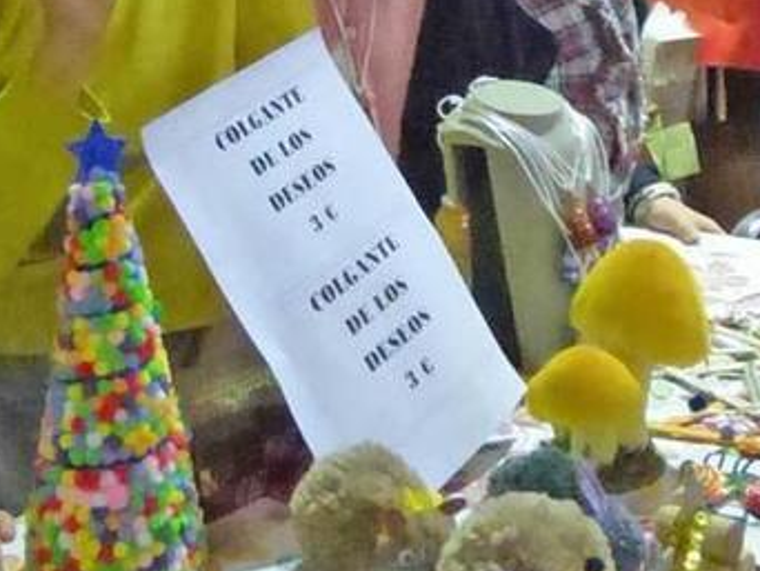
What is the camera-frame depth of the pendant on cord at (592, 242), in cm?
107.5
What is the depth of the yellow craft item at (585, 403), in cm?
89.6
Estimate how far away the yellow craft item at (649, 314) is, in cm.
94.5
